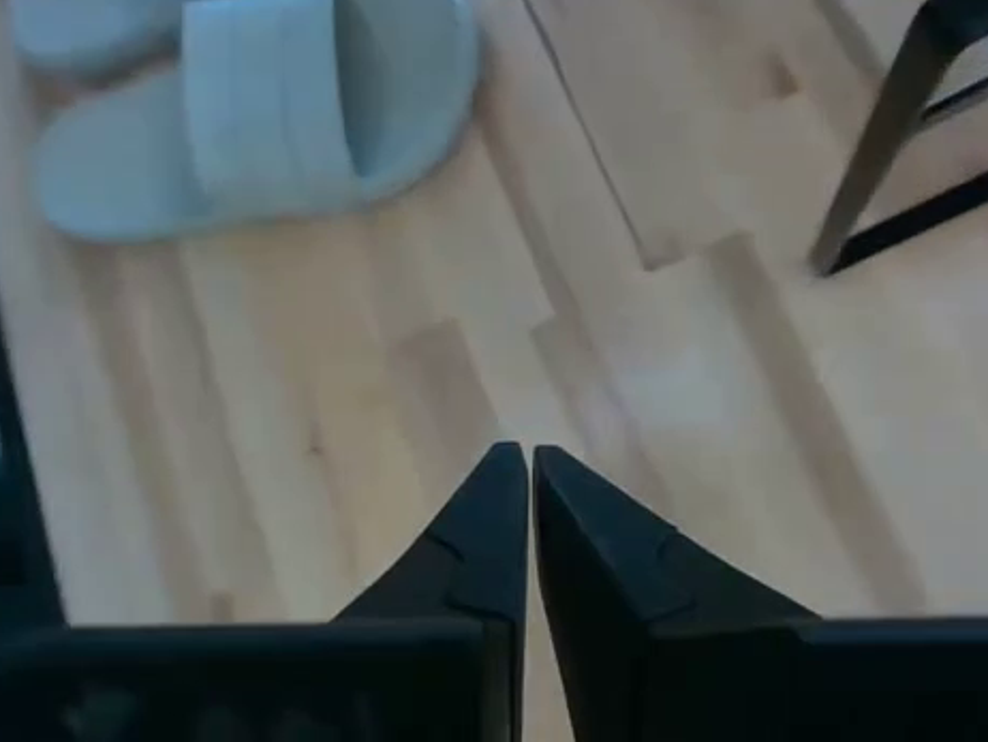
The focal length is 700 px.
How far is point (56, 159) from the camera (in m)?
0.381
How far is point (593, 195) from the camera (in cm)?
31.4
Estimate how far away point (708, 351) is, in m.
0.292
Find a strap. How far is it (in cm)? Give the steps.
Location: (259, 45)
Opposite edges: (187, 111), (338, 95)
Apparent size = √((338 - 187)² + (111 - 95)²) = 152 px
True size ≈ 6.8 cm
Distance from the camera = focal length × true size / apparent size = 700 × 6.8 / 152 = 31.3 cm
